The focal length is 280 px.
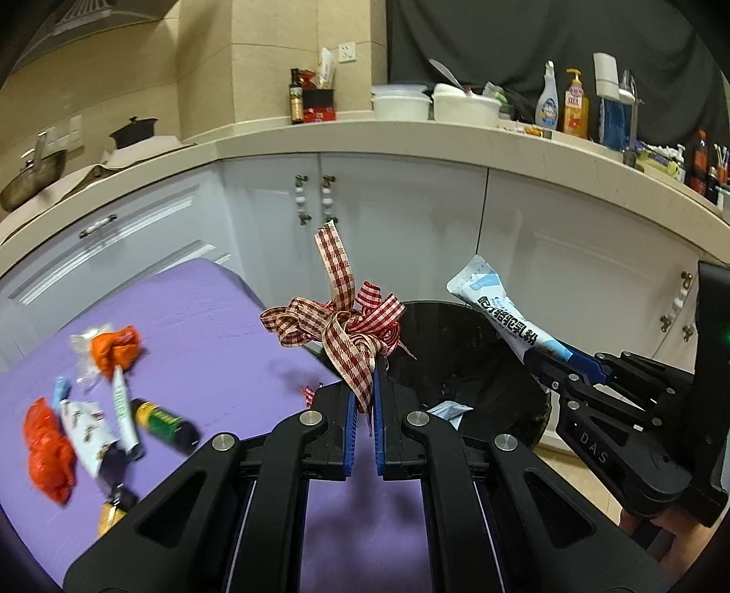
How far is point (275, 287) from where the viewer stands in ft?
2.86

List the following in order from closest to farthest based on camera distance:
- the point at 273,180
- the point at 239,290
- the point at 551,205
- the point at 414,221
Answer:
the point at 239,290, the point at 551,205, the point at 414,221, the point at 273,180

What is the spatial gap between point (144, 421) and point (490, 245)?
1.679 ft

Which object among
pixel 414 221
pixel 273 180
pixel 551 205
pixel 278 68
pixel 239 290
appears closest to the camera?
pixel 239 290

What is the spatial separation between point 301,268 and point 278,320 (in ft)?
2.02

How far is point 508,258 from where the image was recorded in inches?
17.29

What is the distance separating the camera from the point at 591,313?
1.236 feet

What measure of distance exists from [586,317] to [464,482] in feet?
1.62

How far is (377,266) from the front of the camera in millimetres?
607

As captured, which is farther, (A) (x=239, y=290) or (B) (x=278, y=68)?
(B) (x=278, y=68)

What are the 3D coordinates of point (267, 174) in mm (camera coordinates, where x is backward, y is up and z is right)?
(-632, 305, -252)

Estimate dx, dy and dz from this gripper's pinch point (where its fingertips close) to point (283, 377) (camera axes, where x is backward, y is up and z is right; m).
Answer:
(-0.076, -0.029, -0.066)

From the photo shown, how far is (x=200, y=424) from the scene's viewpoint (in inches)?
6.39

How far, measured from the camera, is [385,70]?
2.923 ft

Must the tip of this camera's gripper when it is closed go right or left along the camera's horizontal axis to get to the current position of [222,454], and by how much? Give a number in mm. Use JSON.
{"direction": "left", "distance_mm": 39}

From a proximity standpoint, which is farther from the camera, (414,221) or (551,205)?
(414,221)

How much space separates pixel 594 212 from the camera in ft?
1.00

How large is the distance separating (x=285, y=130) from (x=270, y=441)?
60.5cm

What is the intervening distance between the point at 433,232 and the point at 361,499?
45.1cm

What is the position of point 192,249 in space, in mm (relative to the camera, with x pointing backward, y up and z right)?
(-729, 140, -531)

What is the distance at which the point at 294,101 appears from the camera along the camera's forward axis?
2.663 ft

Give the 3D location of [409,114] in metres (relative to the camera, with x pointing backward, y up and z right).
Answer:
(-0.688, 0.523, 0.120)

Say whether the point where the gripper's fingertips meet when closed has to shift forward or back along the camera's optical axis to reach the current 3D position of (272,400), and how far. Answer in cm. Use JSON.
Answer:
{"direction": "forward", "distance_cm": 5.7}

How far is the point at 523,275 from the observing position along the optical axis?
0.44m

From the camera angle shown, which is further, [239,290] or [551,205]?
[551,205]

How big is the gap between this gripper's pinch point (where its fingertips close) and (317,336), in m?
0.03

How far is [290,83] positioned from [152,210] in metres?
0.65
